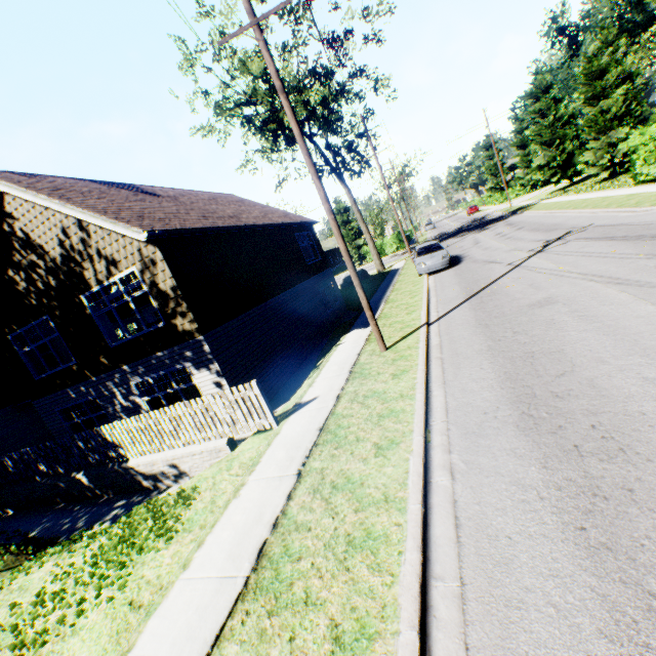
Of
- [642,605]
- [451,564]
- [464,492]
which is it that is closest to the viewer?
[642,605]

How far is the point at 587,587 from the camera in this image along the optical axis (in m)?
2.67

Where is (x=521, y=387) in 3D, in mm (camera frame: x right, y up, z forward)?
(3251, -1009, 5520)

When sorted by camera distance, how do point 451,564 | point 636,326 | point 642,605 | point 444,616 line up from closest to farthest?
point 642,605 < point 444,616 < point 451,564 < point 636,326

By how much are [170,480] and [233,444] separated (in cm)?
262

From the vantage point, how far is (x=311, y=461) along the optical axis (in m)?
5.76

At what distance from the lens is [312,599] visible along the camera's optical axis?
3391mm

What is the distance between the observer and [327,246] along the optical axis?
66.9 m

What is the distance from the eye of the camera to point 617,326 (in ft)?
20.0

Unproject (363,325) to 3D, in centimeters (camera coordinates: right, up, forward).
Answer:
(148, 11, 1373)

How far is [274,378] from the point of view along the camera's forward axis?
534 inches

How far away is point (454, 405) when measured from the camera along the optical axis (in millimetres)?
5836

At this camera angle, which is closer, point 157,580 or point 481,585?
point 481,585

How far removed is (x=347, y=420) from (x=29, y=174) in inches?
585

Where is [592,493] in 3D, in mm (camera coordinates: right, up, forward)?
(2720, -1699, 3367)

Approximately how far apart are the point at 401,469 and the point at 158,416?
704 cm

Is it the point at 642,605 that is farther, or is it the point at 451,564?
the point at 451,564

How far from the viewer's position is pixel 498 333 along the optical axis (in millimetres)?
7891

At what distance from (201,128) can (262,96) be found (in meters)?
8.61

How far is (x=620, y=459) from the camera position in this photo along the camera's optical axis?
359cm

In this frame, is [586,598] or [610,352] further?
[610,352]

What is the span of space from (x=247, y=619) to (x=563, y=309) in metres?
8.44

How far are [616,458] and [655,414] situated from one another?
917 millimetres
